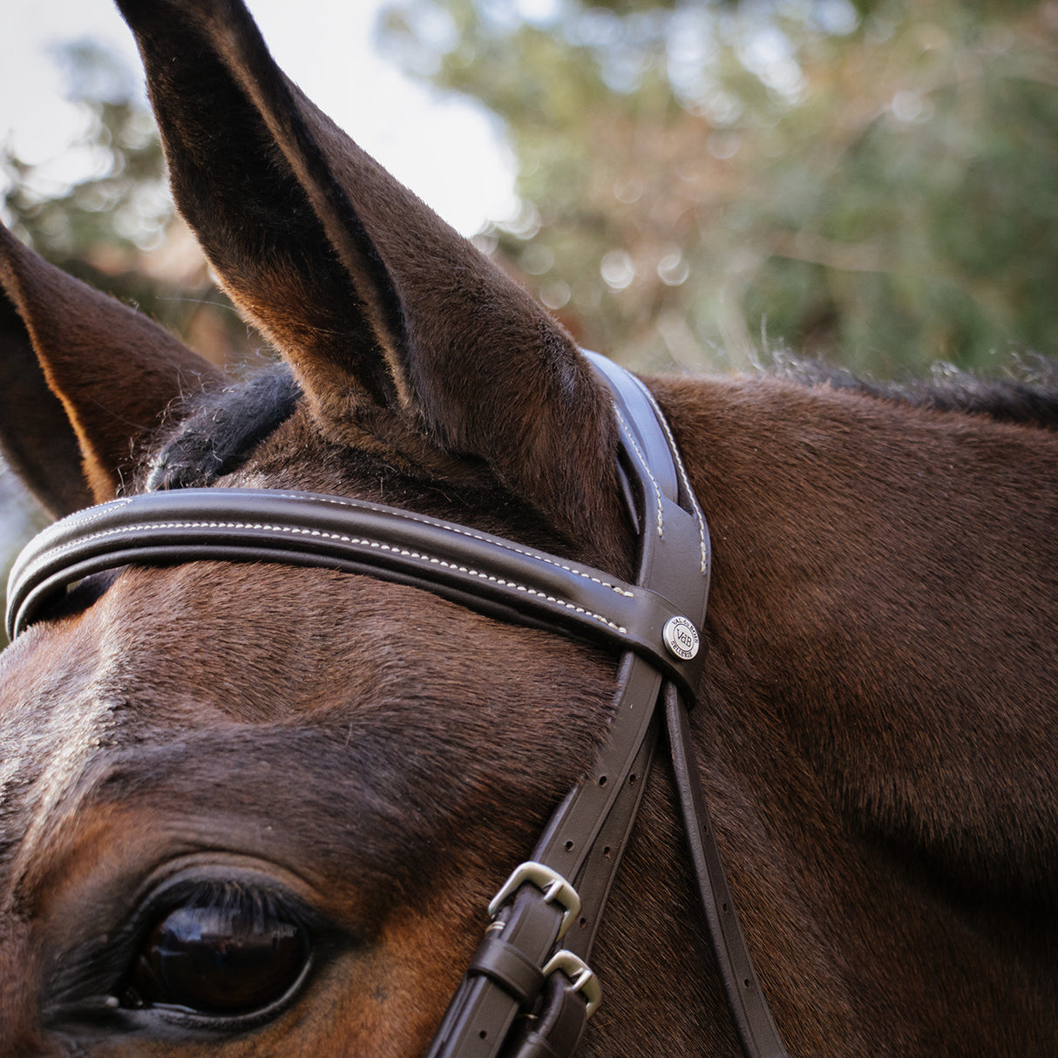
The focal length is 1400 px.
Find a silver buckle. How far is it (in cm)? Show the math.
Position in the image: (546, 888)
Edge pixels: (505, 881), (579, 904)
Size in pixels = √((579 - 505)² + (904 - 881)²) = 77 px
Real size ≈ 2.1 cm
Depth = focal length · real size / size in pixels = 1400 · 2.1 / 77 = 38.2 cm
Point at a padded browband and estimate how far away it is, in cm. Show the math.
Position in the image: (376, 553)
Edge pixels: (44, 532), (705, 579)
Size in pixels = √((705 - 44)² + (579 - 532)²) = 663 px
Real size ≈ 19.2 cm
Depth = focal length · real size / size in pixels = 1400 · 19.2 / 663 = 40.5 cm
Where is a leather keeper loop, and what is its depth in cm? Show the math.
Position in the image: (508, 968)
Edge pixels: (478, 945), (539, 993)
Size in pixels = √((539 - 478)² + (993 - 945)²) = 78 px
Real size ≈ 2.0 cm
Depth = focal length · real size / size in pixels = 1400 · 2.0 / 78 = 35.9 cm
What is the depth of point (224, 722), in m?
0.368
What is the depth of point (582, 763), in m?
0.387
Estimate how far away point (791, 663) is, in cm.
42.7
